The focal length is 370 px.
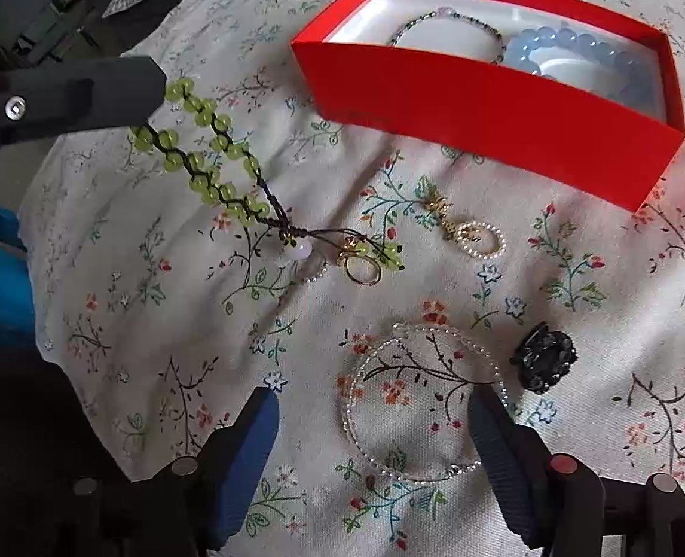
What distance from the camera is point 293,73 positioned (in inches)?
8.77

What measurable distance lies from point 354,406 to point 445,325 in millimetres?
48

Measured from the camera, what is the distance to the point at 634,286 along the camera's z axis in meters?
0.120

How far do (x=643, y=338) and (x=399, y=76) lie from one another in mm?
153

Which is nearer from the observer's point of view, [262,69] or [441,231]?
[441,231]

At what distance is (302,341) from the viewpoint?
152 mm

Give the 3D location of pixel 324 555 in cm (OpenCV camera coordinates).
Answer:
(-1.0, 10.7, 11.4)

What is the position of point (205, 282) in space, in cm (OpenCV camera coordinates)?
(-7.0, 0.1, 18.0)

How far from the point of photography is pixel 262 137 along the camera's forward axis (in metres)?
0.210

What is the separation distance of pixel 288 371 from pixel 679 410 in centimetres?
16.5

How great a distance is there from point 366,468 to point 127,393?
140mm

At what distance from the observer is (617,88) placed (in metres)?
0.117

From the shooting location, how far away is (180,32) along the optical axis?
1.173 ft

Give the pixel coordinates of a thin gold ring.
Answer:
(363, 271)

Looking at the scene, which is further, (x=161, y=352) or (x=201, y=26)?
(x=201, y=26)

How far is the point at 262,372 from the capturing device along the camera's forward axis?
150 millimetres

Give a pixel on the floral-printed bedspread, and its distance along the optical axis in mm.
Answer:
(672, 331), 107 mm

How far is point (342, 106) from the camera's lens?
0.605 feet
